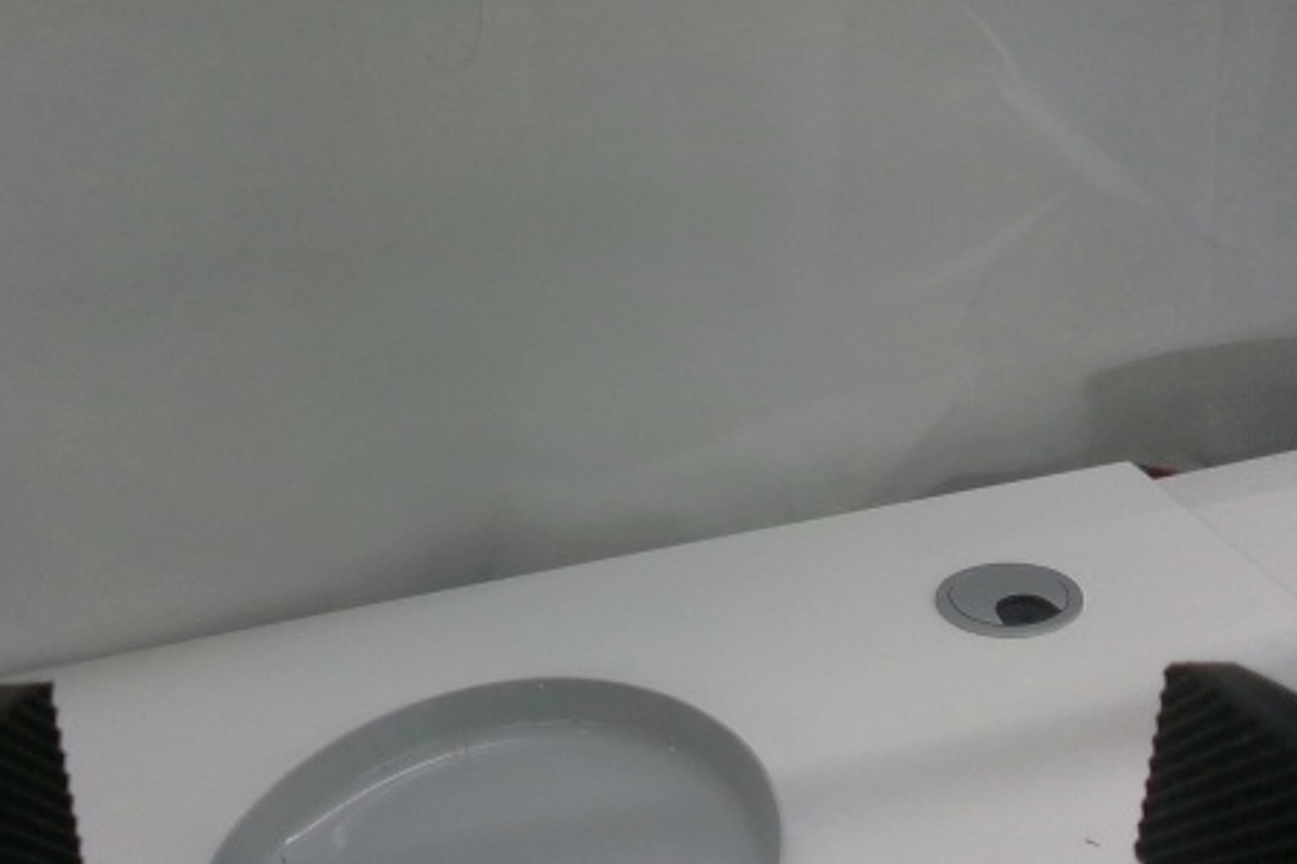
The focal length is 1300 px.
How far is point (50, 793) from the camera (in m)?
0.116
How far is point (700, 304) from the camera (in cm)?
61.4
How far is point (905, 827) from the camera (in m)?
0.419
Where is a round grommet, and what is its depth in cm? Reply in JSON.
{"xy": [1015, 596], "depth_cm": 54.1}
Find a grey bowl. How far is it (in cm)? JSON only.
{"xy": [495, 810], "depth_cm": 45.8}
